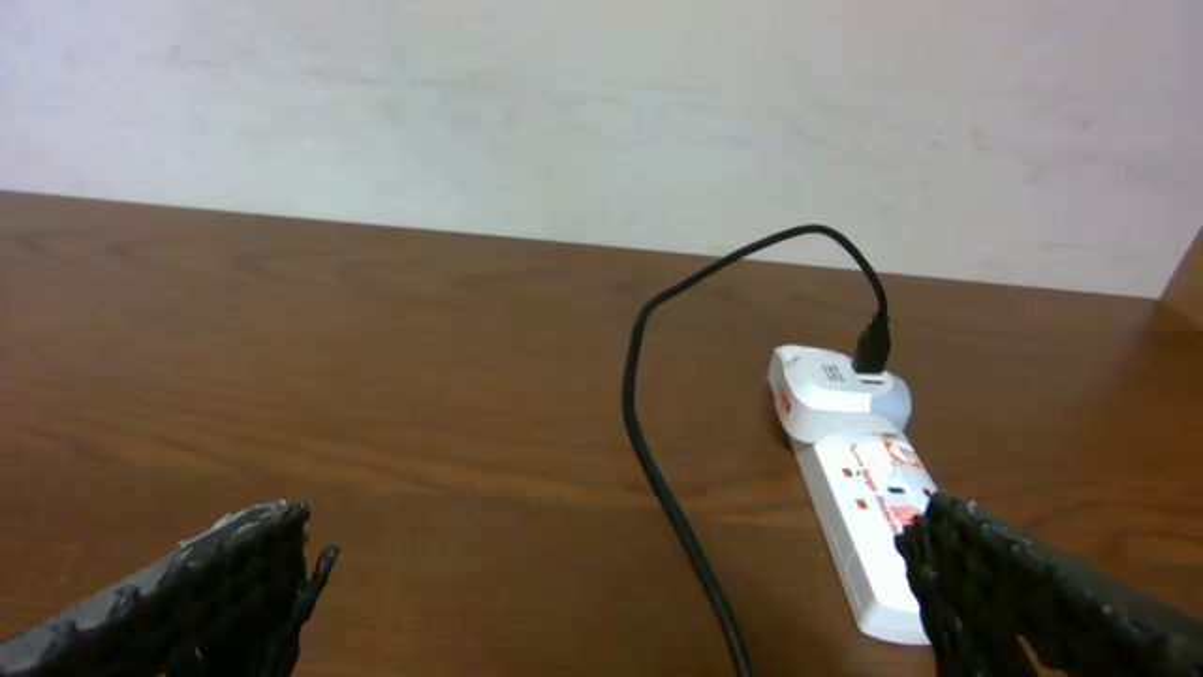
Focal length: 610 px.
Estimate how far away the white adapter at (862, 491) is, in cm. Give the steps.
Actual size: about 6.3 cm
Edges: (816, 509), (923, 469)
Apparent size = sqrt((923 - 816)^2 + (509 - 469)^2) = 114 px
Distance from the camera = focal length * actual size / apparent size = 610 * 6.3 / 114 = 33.7 cm
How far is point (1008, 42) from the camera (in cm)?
49.8
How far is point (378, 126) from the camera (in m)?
0.557
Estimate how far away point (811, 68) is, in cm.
51.5
